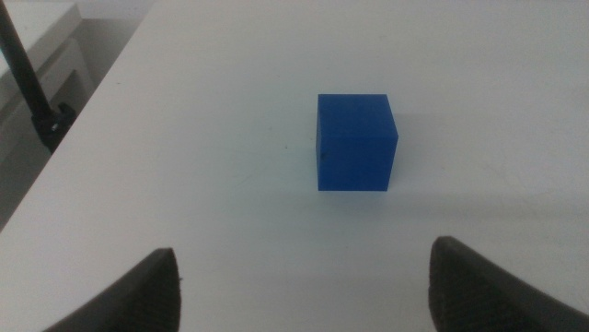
please estimate depth for the point at column 467, row 283 -> 9.5 centimetres from the camera.
In terms of depth, which comes first from the camera: the point at column 47, row 114 or the point at column 380, row 119? -> Pretty sure it's the point at column 380, row 119.
How far does the blue cube at column 355, row 141 lie from the point of view of this shot? -> The depth is 25.7 centimetres.
Tell me how far into the scene the point at column 422, row 235 sits, measured from the camera. -> It's about 26.0 centimetres away.
